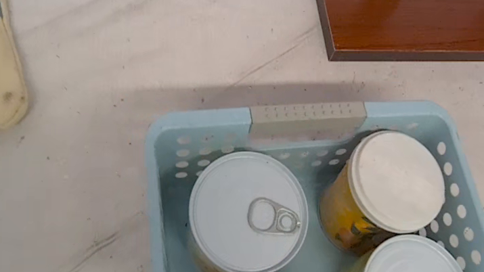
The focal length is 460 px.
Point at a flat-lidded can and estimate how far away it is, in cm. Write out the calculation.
Position in the image: (250, 218)
Edge pixels: (191, 234), (304, 194)
Size in pixels = √((304 − 191)² + (234 − 194)²) = 120 px
Actual size ≈ 7.6 cm
Depth = focal length × actual size ÷ size in pixels = 460 × 7.6 ÷ 120 = 29.1 cm
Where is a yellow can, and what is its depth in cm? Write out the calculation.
Position in the image: (385, 195)
Edge pixels: (347, 249), (422, 144)
Size in pixels = √((422 − 347)² + (249 − 144)²) = 129 px
Actual size ≈ 8.8 cm
Depth = focal length × actual size ÷ size in pixels = 460 × 8.8 ÷ 129 = 31.4 cm
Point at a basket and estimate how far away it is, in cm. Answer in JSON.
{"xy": [308, 137], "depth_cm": 31.1}
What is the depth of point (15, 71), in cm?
33.4
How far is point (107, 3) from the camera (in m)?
0.39
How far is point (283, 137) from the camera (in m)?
0.32
